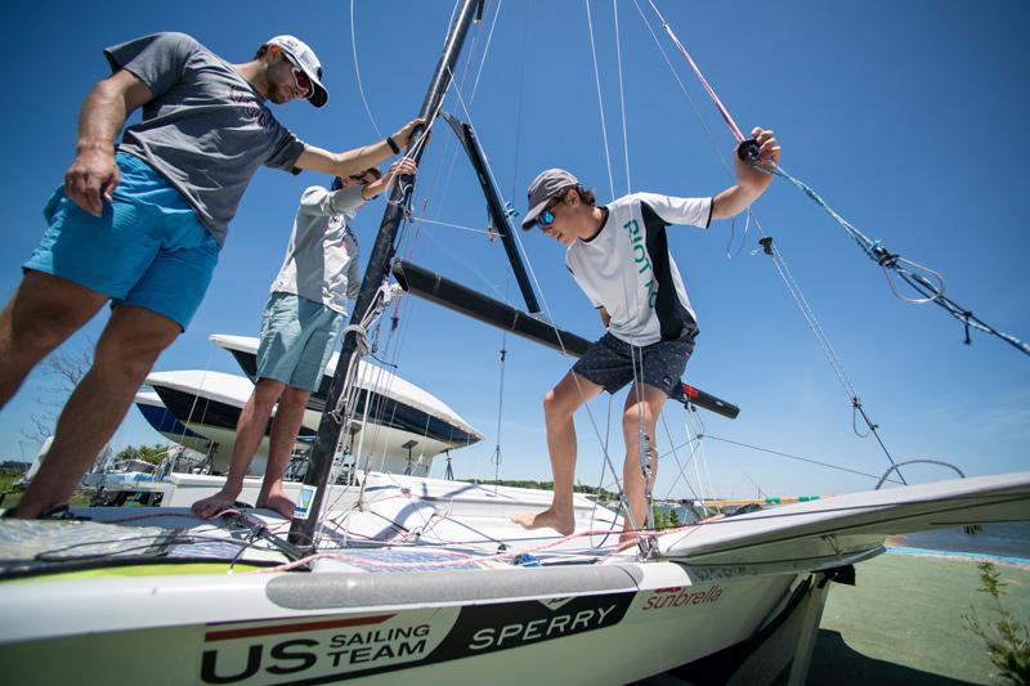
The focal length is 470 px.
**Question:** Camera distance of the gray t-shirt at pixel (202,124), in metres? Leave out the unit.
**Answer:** 1.40

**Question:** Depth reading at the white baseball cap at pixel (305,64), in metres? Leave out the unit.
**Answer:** 1.62

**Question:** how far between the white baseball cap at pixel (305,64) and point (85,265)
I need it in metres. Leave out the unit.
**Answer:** 0.95

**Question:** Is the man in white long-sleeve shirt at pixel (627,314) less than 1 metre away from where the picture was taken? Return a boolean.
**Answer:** false

